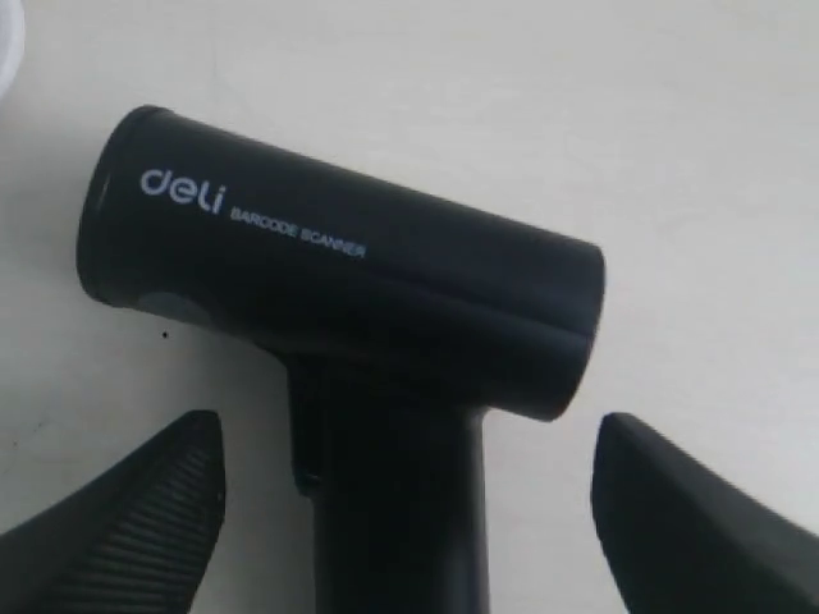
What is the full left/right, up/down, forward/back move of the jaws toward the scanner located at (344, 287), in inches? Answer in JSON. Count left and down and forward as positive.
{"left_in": 0.5, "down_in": -1.3, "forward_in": 0.1}
